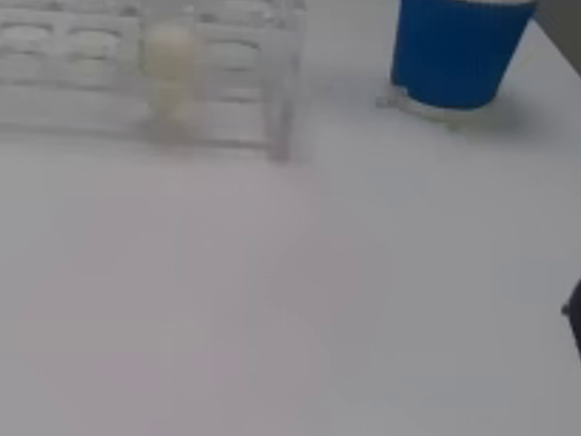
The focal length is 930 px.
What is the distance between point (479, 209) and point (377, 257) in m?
0.074

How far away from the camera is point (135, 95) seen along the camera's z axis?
18.71 inches

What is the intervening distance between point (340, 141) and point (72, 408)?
239 millimetres

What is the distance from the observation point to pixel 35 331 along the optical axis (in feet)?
1.090

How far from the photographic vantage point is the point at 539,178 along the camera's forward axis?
49.3 centimetres

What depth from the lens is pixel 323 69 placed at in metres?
0.570

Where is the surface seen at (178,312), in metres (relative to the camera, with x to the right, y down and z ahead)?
(-0.044, 0.037, 0.357)

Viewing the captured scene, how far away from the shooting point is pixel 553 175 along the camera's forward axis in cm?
49.8

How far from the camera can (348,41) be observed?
2.003 feet

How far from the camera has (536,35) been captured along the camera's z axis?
66.0 centimetres

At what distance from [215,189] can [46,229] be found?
86 mm

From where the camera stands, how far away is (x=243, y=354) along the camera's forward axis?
1.121ft

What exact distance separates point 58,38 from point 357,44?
0.710 feet

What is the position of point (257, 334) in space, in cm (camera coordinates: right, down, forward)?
(-1.3, 4.5, 35.3)

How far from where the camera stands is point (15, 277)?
357 millimetres

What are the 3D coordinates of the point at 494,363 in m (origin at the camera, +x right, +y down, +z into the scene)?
(0.075, 0.056, 0.362)

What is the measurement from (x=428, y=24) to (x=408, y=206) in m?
0.111

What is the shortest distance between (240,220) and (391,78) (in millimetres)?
173
